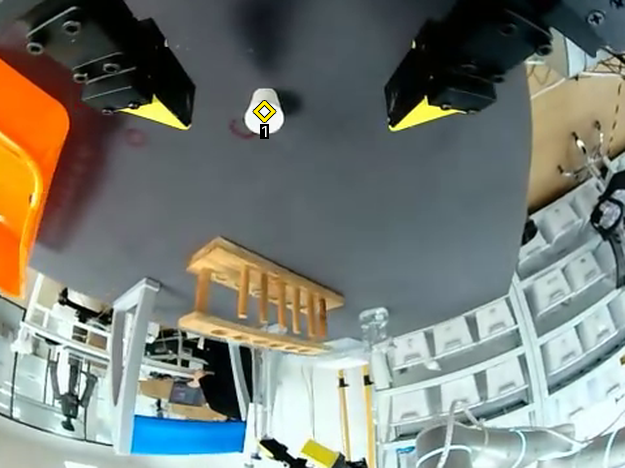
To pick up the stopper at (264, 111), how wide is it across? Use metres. The physical width of the stopper at (264, 111) comes out to 0.02 meters.
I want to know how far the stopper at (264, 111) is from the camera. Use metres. The distance from the camera to the stopper at (264, 111) is 0.14 meters.
